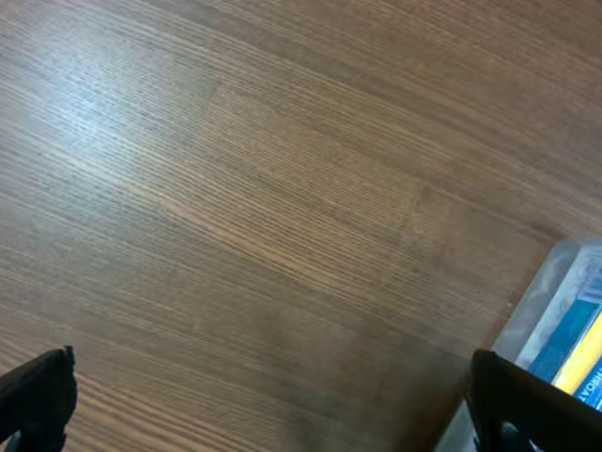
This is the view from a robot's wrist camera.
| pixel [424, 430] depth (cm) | 30.6 |
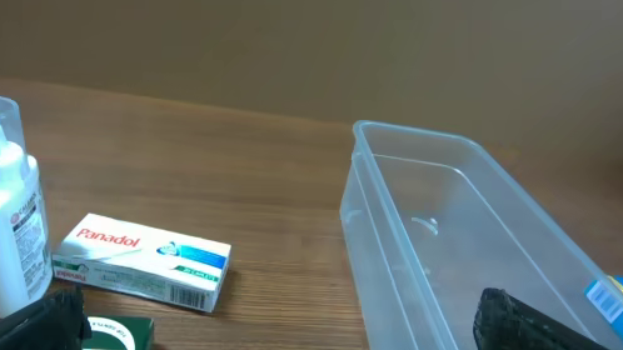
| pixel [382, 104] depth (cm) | 63.7 |
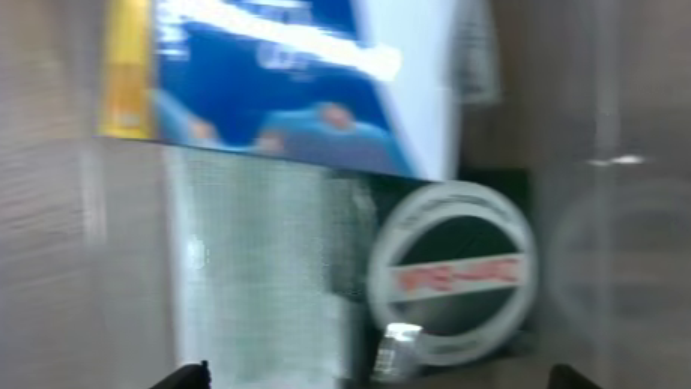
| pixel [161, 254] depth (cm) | 18.6 |
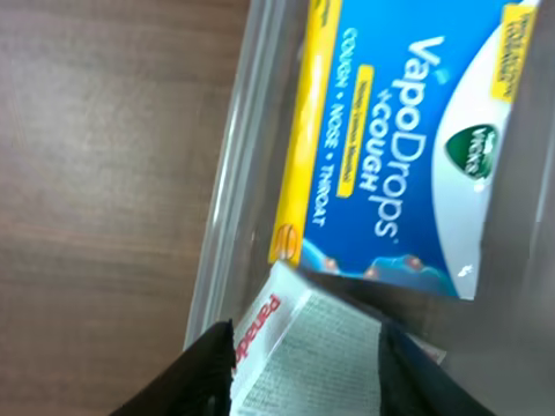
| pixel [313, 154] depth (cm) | 14.2 |
